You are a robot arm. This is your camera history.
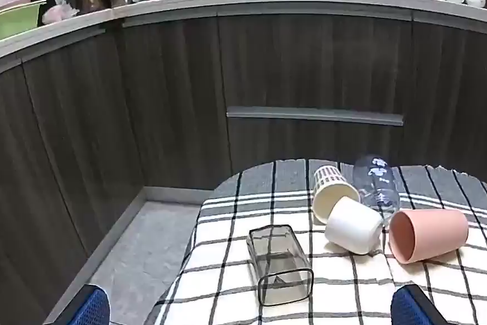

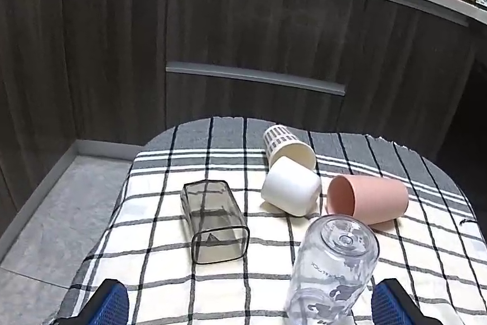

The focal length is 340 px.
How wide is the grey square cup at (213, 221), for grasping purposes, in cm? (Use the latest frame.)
6.4 cm
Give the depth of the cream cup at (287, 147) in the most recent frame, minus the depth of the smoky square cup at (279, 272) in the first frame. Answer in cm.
11.3 cm
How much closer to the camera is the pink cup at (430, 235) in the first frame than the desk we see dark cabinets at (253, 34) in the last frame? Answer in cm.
55.1 cm
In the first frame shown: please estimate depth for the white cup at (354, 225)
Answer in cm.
43.1 cm
